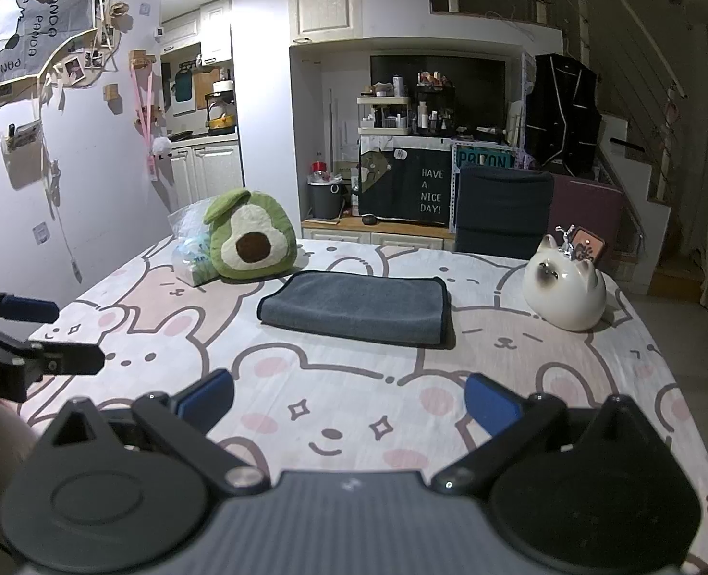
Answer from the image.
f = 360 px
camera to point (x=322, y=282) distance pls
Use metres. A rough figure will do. I'd say 0.67 m.
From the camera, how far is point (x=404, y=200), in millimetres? Roughly 2319 mm.
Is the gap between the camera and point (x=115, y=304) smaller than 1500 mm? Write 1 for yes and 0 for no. 1
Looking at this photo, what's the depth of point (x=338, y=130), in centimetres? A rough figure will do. Point (x=338, y=130) sits about 256 cm away.
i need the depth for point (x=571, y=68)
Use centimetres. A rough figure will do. Somewhere near 147 cm.
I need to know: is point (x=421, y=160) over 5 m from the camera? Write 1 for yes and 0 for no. 0
